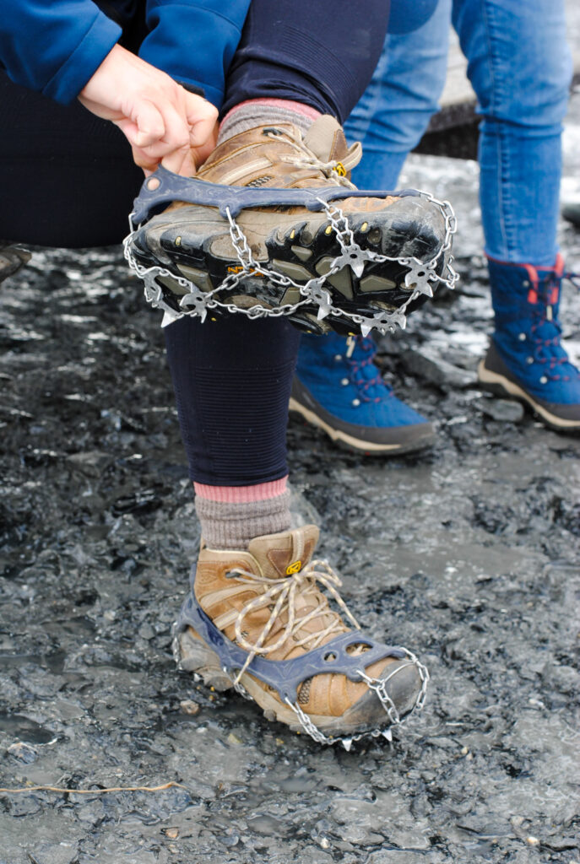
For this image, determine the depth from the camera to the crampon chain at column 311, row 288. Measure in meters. ~1.047 m
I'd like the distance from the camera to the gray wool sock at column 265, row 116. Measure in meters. ~1.136 m
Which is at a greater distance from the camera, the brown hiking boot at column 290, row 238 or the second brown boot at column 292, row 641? The second brown boot
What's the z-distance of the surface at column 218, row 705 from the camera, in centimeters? ~126.2 cm
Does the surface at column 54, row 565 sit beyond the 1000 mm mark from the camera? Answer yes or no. Yes
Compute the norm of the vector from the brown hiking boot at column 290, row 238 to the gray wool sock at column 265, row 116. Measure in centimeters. ~16.4 cm
